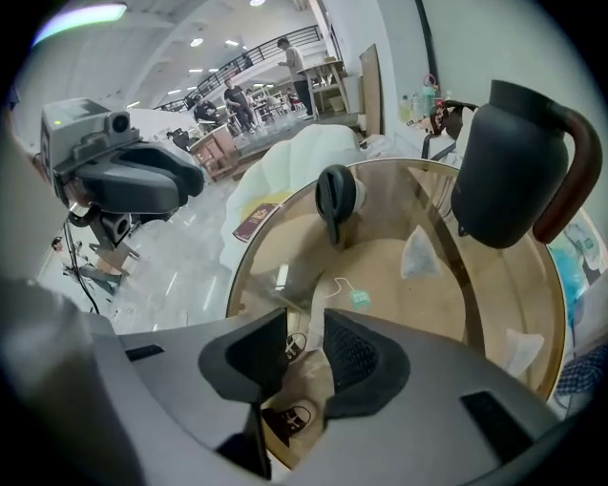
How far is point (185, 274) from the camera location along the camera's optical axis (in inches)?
39.44

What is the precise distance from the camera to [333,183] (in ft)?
0.644

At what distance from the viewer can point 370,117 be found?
3.783ft

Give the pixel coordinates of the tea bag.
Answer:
(416, 252)

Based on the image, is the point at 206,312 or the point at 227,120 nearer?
the point at 206,312

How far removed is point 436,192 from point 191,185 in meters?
0.480

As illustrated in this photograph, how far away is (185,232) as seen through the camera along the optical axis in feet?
4.725

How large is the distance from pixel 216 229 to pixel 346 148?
1288 mm

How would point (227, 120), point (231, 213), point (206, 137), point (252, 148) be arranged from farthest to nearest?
point (227, 120)
point (252, 148)
point (206, 137)
point (231, 213)

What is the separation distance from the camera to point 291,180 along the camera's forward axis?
0.812 metres

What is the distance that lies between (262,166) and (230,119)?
3.181m

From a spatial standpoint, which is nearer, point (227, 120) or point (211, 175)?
point (211, 175)

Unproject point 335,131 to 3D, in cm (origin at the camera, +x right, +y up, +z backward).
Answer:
(13.4, 47.6, -51.9)

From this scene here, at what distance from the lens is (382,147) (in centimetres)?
64.6

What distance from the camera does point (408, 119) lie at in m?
0.587

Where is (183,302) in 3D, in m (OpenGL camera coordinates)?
(-0.874, -0.436, -0.840)

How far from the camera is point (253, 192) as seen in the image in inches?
33.45

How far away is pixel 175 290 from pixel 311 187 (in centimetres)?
131.9
